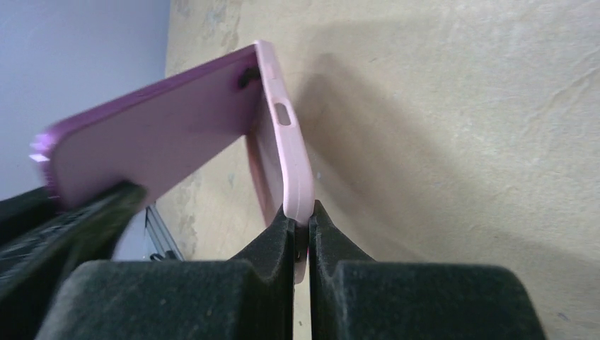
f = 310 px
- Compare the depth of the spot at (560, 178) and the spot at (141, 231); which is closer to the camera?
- the spot at (560, 178)
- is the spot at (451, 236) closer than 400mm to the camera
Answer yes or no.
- yes
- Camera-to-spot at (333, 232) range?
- 100mm
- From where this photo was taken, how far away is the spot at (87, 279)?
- 34mm
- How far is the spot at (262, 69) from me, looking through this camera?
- 170mm
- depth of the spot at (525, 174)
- 125mm
